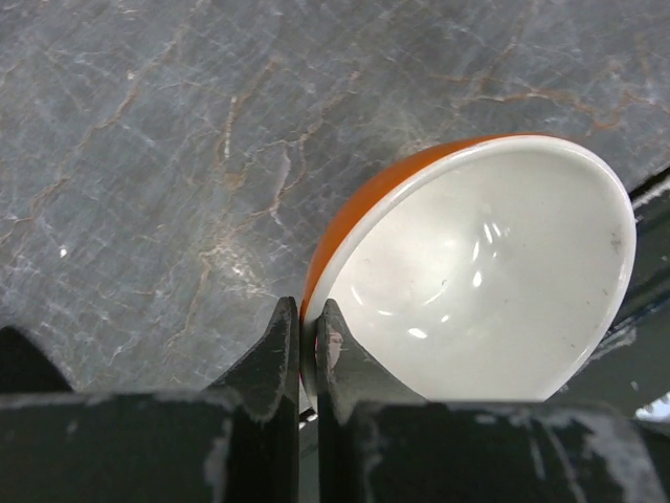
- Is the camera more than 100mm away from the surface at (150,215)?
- yep
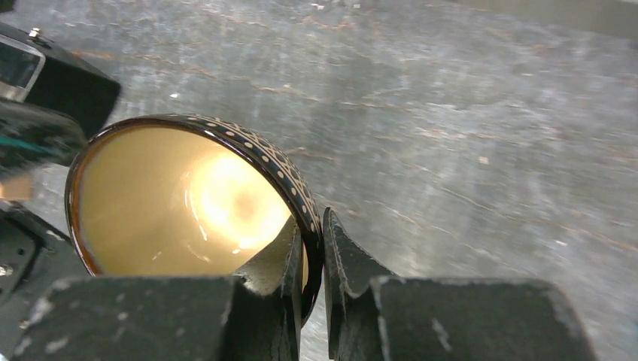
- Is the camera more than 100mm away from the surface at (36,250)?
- yep
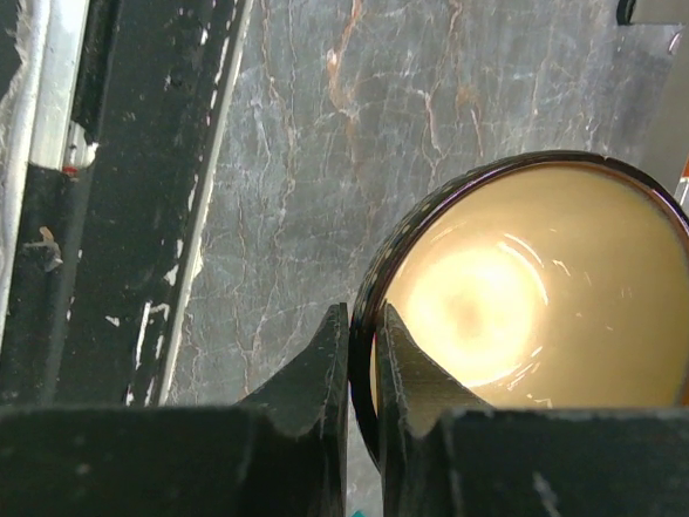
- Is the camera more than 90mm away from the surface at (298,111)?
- yep
